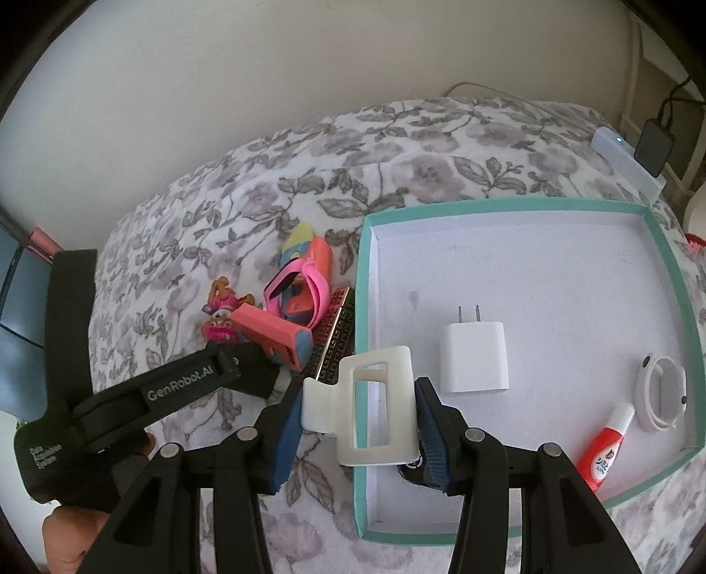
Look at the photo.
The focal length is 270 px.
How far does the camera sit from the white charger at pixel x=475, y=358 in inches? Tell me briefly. Maybe 5.8 inches.
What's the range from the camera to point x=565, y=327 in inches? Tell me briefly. Estimated at 6.2 inches.
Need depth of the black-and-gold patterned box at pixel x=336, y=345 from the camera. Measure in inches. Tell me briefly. About 7.5 inches from the camera.
